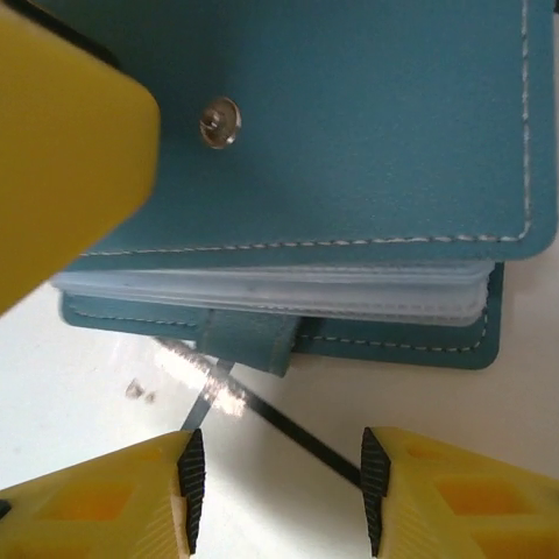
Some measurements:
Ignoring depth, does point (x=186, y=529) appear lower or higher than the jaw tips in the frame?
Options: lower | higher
lower
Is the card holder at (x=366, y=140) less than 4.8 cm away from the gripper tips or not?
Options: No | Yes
No
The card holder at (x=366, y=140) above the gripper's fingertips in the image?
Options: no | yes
yes
